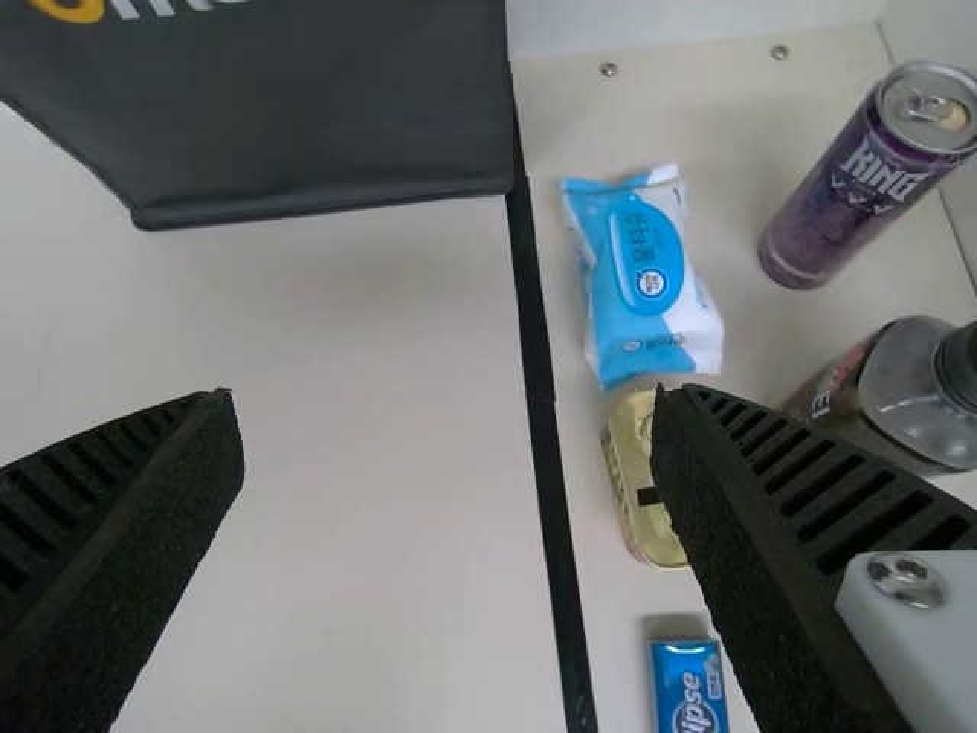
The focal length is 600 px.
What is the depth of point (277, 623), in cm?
37.3
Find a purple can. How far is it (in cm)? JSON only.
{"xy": [910, 133], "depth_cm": 28.2}
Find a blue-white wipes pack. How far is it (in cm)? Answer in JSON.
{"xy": [652, 316], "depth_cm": 37.2}
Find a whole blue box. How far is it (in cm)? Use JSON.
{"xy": [687, 665], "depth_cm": 34.2}
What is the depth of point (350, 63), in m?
0.336
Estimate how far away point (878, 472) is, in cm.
8.0
